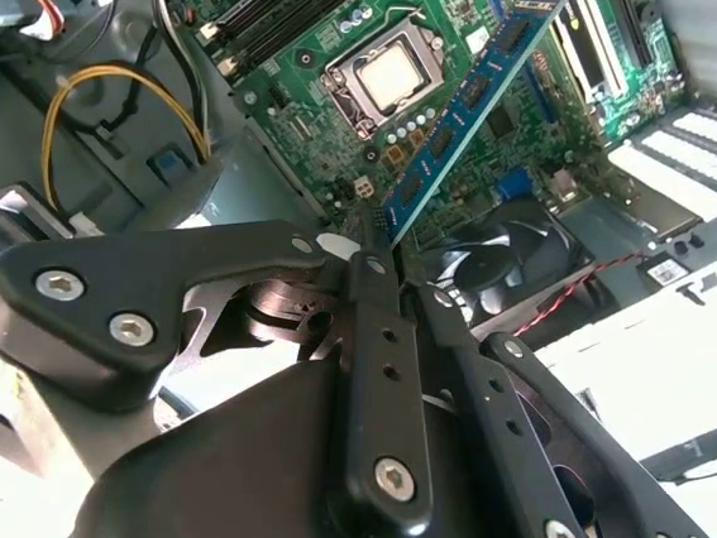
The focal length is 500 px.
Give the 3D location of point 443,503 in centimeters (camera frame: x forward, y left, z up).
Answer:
(7.4, -1.2, -3.5)

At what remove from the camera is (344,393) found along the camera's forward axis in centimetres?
8.1

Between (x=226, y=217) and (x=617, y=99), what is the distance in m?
0.269

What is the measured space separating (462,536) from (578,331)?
18.0cm

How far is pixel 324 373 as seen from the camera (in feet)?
0.294

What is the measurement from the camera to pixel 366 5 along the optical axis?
295 millimetres

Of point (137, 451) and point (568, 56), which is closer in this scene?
point (137, 451)

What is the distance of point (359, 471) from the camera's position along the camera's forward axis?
64mm

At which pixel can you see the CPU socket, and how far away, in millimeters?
(386, 78), 312 millimeters

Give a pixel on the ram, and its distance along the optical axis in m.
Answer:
[469, 102], 0.152 m

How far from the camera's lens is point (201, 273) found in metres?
0.091

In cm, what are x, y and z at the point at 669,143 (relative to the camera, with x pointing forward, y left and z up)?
(31.5, -19.4, 7.8)

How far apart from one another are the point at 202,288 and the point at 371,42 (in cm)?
25.9

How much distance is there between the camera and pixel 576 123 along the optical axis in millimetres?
287

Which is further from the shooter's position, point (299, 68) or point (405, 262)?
point (299, 68)

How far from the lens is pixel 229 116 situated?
33.2 cm

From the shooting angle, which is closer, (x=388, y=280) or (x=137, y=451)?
(x=137, y=451)

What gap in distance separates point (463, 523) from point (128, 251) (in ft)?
0.229

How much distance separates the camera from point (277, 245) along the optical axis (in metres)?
0.111
